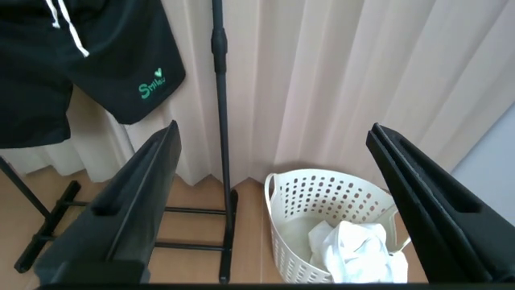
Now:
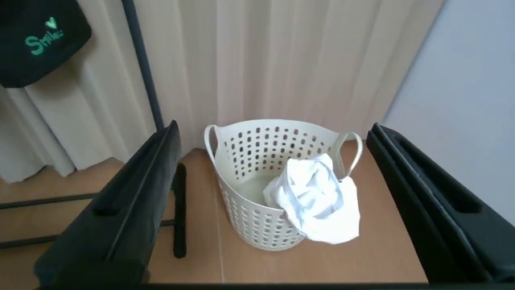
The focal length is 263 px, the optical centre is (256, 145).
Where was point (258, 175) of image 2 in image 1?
[306, 215]
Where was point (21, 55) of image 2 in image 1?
[134, 100]
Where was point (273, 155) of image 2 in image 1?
[323, 201]
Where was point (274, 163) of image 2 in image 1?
[323, 208]
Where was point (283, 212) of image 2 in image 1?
[329, 275]
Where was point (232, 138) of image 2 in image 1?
[287, 183]
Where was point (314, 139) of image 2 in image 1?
[368, 196]
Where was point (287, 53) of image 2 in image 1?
[356, 109]
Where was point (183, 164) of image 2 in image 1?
[236, 191]
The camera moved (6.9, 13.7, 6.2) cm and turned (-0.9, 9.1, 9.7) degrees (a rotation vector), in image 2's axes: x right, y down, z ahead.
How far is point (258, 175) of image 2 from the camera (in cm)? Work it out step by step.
Match in image 1: (306, 215)
Lens distortion: small
Corrected for the turn = (306, 215) rotated by (0.9, -9.1, -9.7) degrees = (274, 204)
Parallax in y = 204 - 175 = 29 px
Pixels from centre = 204 - 145 = 59 px
Depth = (focal length × move down - pixels from centre × move ahead) / parallax = (263 × 13.7 - 59 × 6.2) / 29 = (3603.1 - 365.8) / 29 = 3237.3 / 29 = 111.6 cm
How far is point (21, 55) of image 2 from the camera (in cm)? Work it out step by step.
Match in image 1: (134, 100)
Lens distortion: small
Corrected for the turn = (134, 100) rotated by (0.9, -9.1, -9.7) degrees = (71, 118)
Parallax in y = 118 - 55 = 63 px
Pixels from centre = 118 - 145 = -27 px
Depth = (focal length × move down - pixels from centre × move ahead) / parallax = (263 × 13.7 - (-27) × 6.2) / 63 = (3603.1 - (-167.4)) / 63 = 3770.5 / 63 = 59.8 cm
